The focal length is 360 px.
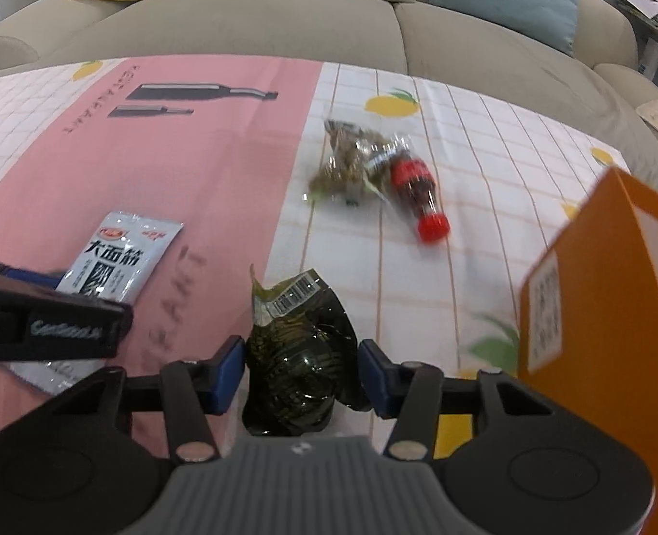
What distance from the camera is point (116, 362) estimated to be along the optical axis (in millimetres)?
169

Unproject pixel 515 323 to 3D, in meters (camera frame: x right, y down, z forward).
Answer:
(0.124, 0.037, 0.216)

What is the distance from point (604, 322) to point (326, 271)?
0.525ft

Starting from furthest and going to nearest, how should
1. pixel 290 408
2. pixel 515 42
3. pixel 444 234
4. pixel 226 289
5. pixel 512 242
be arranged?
1. pixel 515 42
2. pixel 512 242
3. pixel 444 234
4. pixel 226 289
5. pixel 290 408

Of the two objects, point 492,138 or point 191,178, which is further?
point 492,138

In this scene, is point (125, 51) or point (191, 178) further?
point (125, 51)

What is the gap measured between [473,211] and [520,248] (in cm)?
4.9

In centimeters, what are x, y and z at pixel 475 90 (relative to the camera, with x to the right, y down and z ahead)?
(21.8, -25.6, 45.4)

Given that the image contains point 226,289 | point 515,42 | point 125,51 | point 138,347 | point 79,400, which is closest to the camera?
point 79,400

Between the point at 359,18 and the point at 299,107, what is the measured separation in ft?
1.303

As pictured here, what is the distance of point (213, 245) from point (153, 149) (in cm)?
13.0

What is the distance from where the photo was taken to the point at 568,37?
0.707 metres

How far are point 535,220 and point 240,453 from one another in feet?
1.013

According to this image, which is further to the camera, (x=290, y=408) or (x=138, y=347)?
(x=138, y=347)

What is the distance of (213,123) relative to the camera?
1.009 ft

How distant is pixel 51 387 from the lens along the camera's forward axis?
149 mm

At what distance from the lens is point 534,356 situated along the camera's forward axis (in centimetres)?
18.0

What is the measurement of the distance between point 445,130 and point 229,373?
33.6 cm

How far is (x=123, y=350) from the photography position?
0.568 feet

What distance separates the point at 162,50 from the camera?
435mm

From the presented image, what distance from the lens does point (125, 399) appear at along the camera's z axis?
0.074 meters

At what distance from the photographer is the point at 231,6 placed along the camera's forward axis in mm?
555

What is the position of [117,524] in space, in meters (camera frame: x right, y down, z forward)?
(-0.029, 0.037, 0.035)
